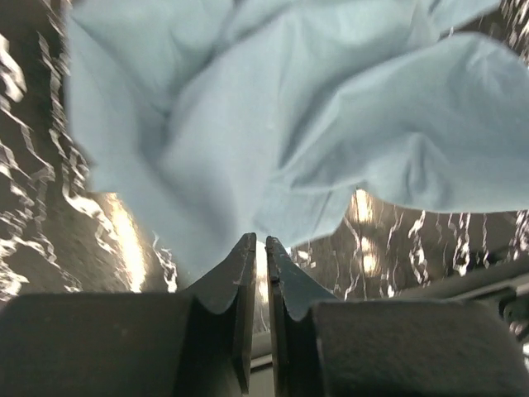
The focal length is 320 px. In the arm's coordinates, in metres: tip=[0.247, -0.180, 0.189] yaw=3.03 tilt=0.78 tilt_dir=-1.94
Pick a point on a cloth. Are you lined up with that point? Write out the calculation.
Cloth: pixel (232, 117)
Going straight down, the gripper lands at: (219, 200)
Error right in the picture ≈ 0.004 m
Error up in the picture ≈ 0.073 m
Picture right, in the arm's axes = (cos(yaw), sin(yaw)) = (cos(3.03), sin(3.03)) = (-0.994, 0.111)
Picture up, in the arm's axes = (-sin(yaw), cos(yaw)) = (-0.111, -0.994)
Move = error right × picture right + error up × picture up = 0.004 × (-0.994, 0.111) + 0.073 × (-0.111, -0.994) = (-0.012, -0.072) m
New position = tip + move = (0.247, -0.180) + (-0.012, -0.072) = (0.235, -0.252) m
Length of the move = √((-0.012)² + (-0.072)²) = 0.073 m
Lined up (within 0.02 m)? 0.073 ≥ 0.02, so no
